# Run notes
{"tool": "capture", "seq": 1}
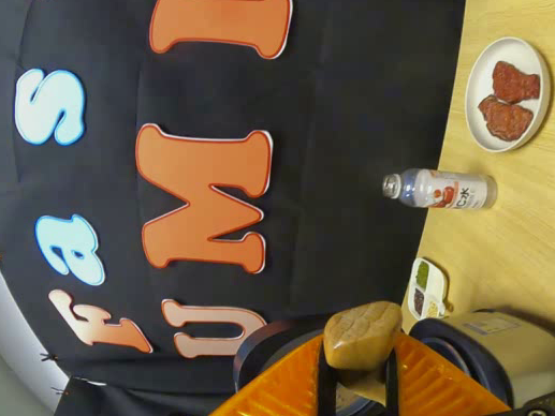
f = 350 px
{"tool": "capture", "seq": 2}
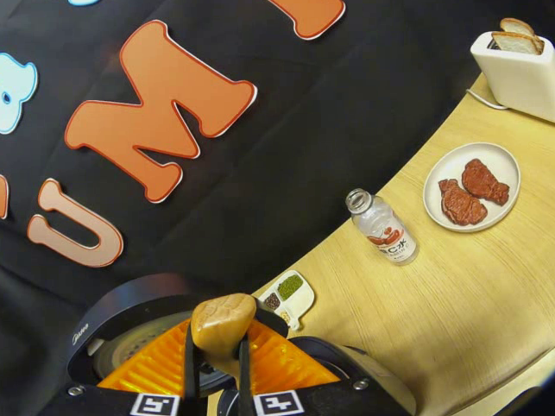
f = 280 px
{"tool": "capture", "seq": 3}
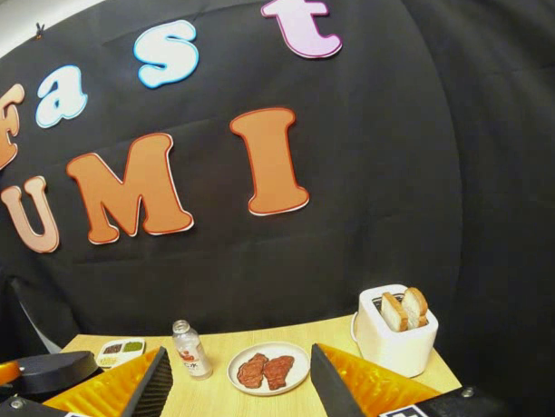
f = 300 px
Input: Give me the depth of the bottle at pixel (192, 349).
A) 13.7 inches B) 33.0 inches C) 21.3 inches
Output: C)
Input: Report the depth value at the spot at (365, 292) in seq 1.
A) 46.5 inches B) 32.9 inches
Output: B)
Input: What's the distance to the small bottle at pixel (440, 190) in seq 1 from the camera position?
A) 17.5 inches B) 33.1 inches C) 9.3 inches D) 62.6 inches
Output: A)
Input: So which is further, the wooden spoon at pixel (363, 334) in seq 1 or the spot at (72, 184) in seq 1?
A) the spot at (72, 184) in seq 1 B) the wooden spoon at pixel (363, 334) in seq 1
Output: A)
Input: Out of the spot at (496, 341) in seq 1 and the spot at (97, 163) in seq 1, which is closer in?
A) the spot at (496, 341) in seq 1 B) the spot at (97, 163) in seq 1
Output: A)
